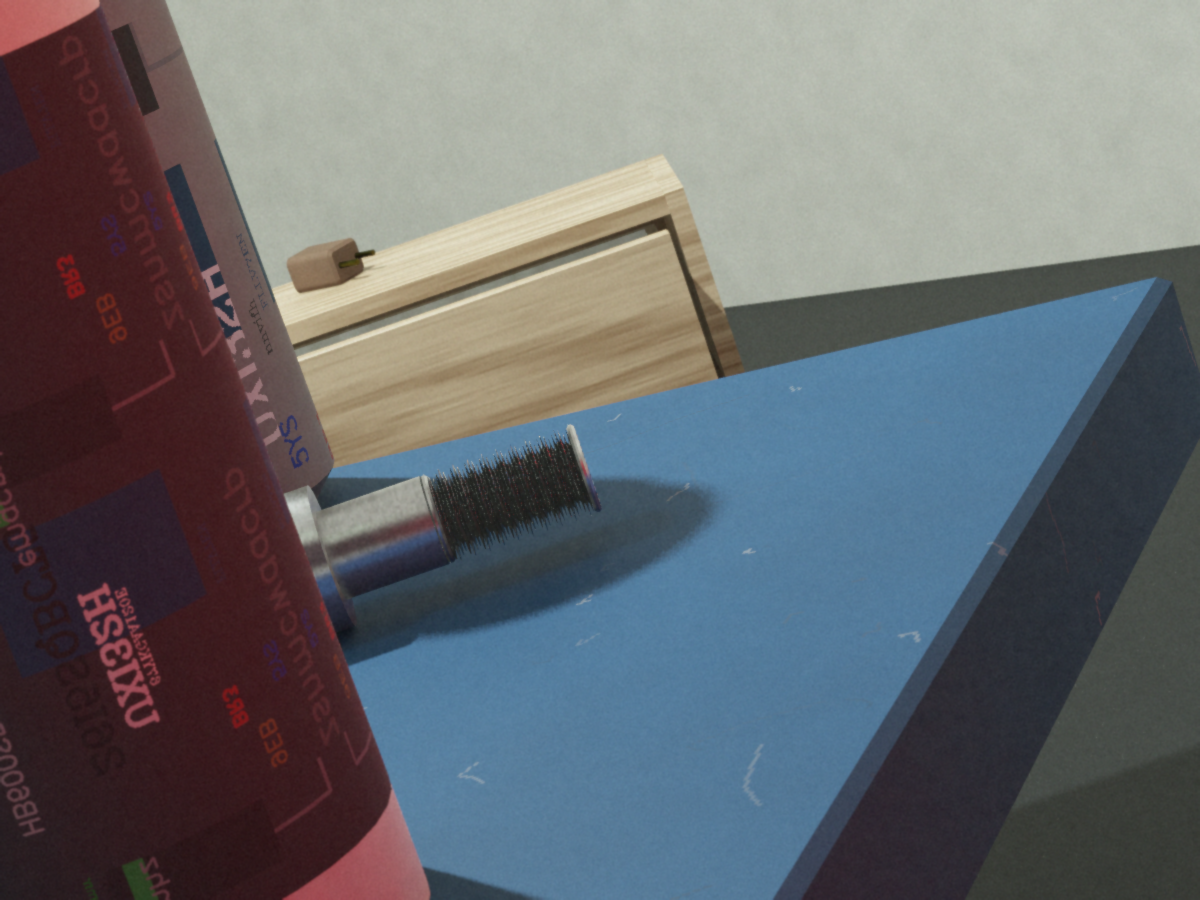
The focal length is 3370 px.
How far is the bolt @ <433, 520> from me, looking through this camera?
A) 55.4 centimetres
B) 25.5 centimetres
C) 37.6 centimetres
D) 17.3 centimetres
A
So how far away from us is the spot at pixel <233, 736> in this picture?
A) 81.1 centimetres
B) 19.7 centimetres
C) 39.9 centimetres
C
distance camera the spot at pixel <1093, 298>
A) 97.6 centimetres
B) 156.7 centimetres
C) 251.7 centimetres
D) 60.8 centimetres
D
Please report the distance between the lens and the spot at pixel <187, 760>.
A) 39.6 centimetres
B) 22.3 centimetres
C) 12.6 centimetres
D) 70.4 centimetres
A
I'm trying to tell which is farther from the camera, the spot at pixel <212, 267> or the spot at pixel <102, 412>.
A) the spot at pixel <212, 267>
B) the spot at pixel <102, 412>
A
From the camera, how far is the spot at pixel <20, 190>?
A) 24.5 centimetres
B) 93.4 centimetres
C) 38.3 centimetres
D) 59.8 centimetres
C
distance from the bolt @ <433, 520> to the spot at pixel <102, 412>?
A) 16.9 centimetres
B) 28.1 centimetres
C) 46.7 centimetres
A
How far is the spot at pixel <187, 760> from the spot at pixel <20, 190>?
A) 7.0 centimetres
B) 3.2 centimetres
A
